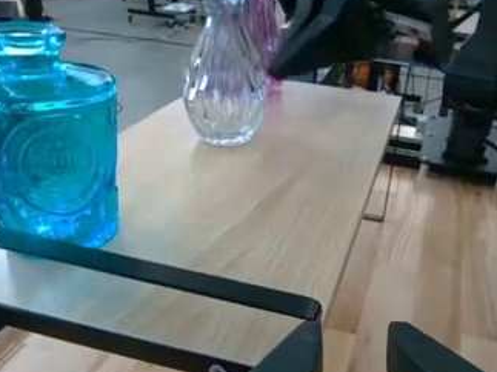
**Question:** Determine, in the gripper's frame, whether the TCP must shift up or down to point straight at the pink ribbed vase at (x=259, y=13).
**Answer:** up

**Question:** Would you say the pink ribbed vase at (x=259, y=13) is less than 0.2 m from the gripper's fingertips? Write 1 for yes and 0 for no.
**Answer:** 0

